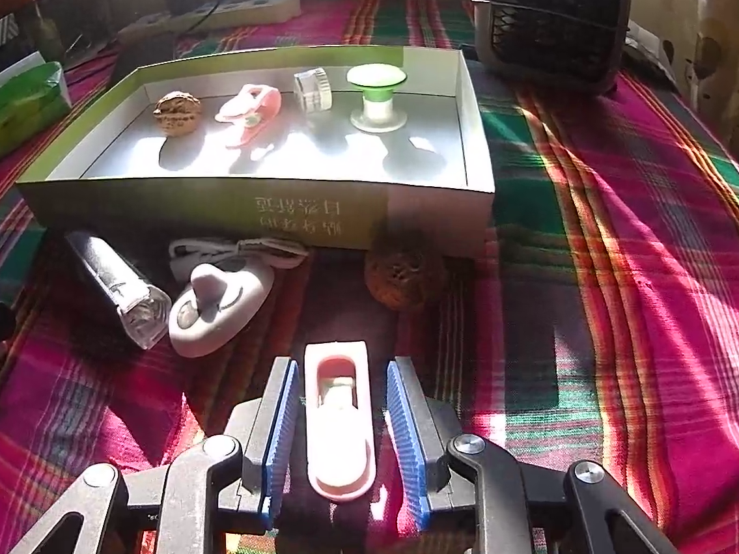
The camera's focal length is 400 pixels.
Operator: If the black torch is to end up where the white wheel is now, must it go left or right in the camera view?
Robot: right
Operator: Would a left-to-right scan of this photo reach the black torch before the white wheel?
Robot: yes
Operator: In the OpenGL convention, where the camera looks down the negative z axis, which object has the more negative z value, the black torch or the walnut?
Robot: the walnut
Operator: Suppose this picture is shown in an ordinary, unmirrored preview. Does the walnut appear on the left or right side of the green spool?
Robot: left
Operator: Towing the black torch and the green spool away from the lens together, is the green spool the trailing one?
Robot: no
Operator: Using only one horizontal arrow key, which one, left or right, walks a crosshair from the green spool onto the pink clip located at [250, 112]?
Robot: left
